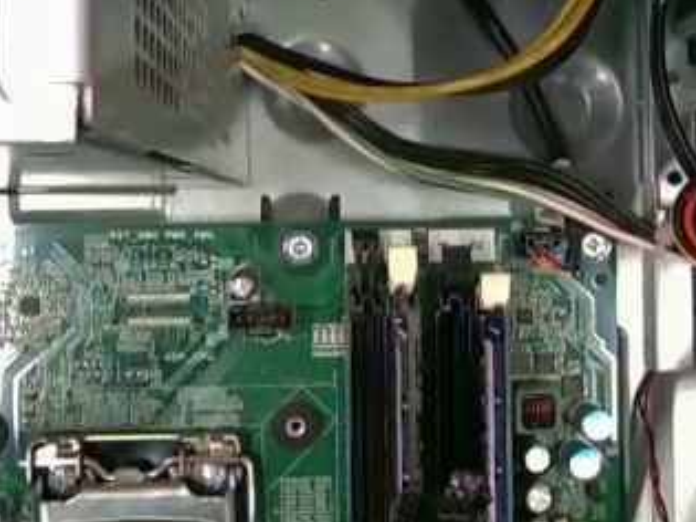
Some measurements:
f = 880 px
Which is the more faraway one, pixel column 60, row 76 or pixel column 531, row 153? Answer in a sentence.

Between pixel column 60, row 76 and pixel column 531, row 153, the greater distance from the camera belongs to pixel column 531, row 153.

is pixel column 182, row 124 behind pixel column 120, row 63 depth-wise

Yes

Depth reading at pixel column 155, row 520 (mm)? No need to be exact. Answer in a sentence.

The distance from the camera to pixel column 155, row 520 is 215 millimetres.

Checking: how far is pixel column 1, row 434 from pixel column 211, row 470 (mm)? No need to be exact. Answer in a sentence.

The Euclidean distance from pixel column 1, row 434 to pixel column 211, row 470 measures 51 millimetres.

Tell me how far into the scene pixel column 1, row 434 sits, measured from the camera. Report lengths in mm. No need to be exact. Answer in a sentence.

From the lens, pixel column 1, row 434 is about 216 millimetres away.

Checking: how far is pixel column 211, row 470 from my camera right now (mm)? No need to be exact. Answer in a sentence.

Pixel column 211, row 470 appears at a camera distance of 217 millimetres.

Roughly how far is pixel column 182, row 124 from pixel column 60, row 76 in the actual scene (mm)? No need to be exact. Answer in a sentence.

As the crow flies, pixel column 182, row 124 to pixel column 60, row 76 is 50 millimetres.

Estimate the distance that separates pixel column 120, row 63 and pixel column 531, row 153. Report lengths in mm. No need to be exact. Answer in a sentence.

The distance from pixel column 120, row 63 to pixel column 531, row 153 is 157 millimetres.

